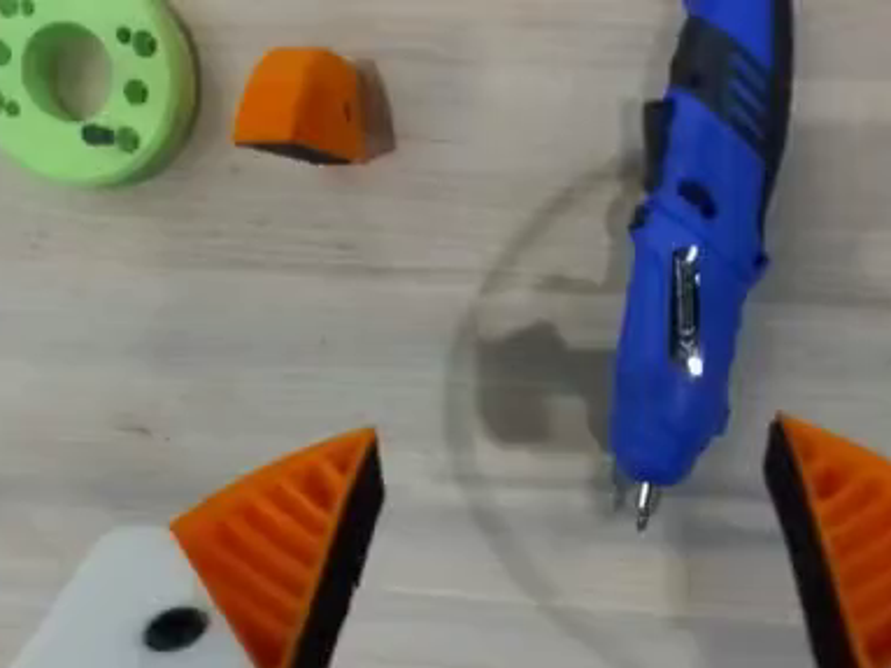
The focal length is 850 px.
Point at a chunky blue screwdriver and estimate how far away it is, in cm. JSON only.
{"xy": [692, 222], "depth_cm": 31.8}
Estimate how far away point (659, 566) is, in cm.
38.9
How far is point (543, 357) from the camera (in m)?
0.373
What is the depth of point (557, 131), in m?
0.354
